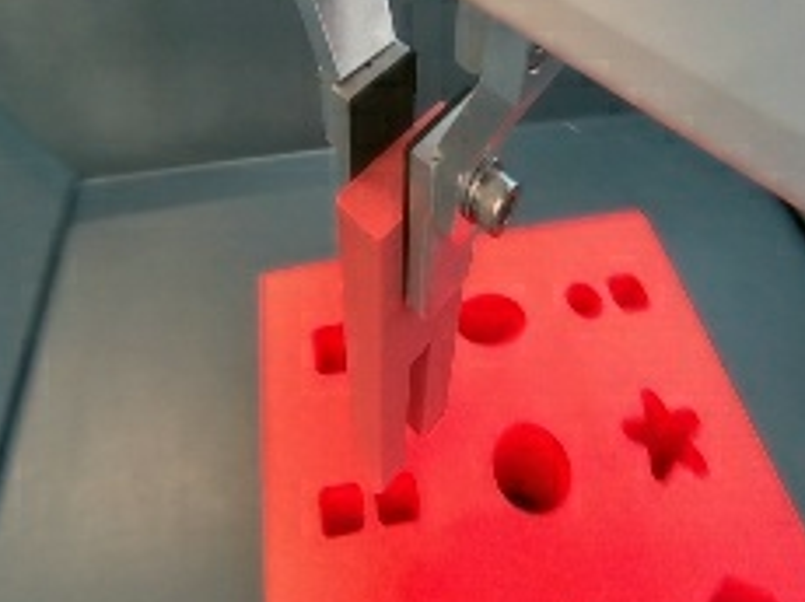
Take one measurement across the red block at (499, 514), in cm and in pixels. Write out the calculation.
True size ≈ 22.8 cm
Opposite edges: (267, 514), (796, 514)
Size in the image = 796 - 267 = 529 px
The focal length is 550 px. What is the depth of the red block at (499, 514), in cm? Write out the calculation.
Distance from the camera = focal length * true size / size in the image = 550 * 22.8 / 529 = 23.7 cm
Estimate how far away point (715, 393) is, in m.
0.262
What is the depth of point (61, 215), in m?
0.404
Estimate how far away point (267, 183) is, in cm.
42.3
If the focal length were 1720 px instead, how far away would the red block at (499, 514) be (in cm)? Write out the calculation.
Distance from the camera = focal length * true size / size in the image = 1720 * 22.8 / 529 = 74.1 cm
